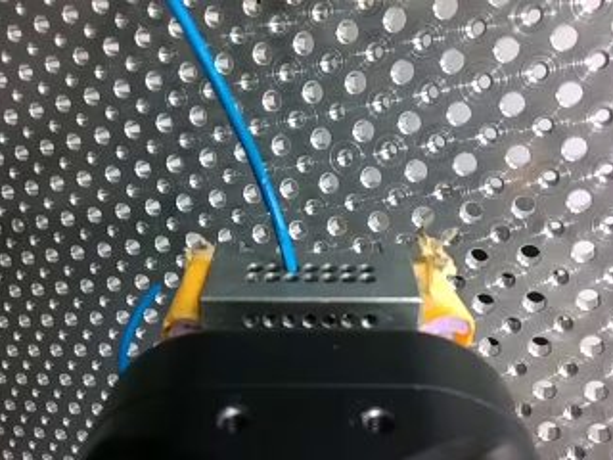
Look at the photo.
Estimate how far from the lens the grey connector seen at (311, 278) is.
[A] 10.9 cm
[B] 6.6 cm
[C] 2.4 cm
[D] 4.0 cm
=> A
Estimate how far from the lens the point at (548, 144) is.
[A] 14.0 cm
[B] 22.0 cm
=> B
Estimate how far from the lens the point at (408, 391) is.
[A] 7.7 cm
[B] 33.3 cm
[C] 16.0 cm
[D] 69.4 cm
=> A
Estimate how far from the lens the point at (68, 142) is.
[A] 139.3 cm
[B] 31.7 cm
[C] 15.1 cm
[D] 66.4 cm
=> B
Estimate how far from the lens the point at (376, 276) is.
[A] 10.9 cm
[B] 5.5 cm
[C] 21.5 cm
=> A
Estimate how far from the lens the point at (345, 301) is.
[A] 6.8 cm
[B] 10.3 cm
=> B
